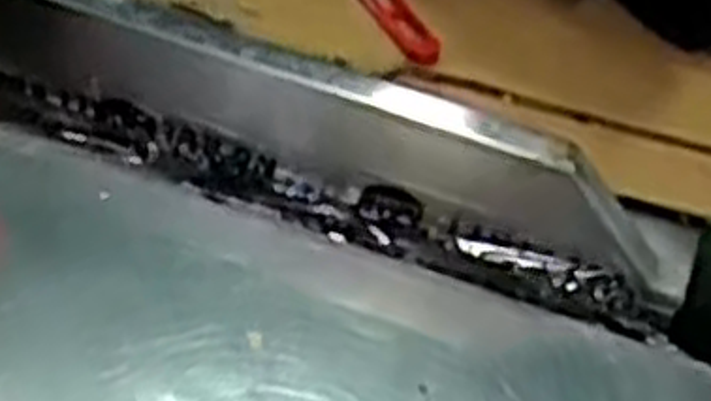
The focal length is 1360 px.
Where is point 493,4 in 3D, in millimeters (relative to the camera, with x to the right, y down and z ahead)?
(84, -119, 826)

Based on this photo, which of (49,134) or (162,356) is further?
(49,134)

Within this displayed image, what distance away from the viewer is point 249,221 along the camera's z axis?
729 mm

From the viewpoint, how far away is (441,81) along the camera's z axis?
2.526 feet

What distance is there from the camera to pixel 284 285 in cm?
70.3

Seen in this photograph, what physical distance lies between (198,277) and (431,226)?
0.415 ft

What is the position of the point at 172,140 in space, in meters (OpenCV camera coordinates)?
(-0.101, -0.033, 0.745)

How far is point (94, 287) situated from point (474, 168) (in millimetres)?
205

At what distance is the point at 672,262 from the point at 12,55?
1.263 ft

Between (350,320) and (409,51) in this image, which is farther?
(409,51)

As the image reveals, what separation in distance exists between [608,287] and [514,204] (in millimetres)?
64

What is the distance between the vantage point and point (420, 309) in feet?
2.328

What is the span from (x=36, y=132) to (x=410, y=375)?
24.9cm

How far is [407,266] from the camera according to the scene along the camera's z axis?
720 millimetres

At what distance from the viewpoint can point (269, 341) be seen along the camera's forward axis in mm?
678

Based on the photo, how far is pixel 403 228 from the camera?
0.723 meters

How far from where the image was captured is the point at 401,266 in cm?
71.9

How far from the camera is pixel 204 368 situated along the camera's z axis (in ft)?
2.198

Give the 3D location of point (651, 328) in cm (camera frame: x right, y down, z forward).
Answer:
(15.3, 6.6, 71.2)

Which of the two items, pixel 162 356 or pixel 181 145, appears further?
pixel 181 145

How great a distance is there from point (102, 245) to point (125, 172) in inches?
2.00
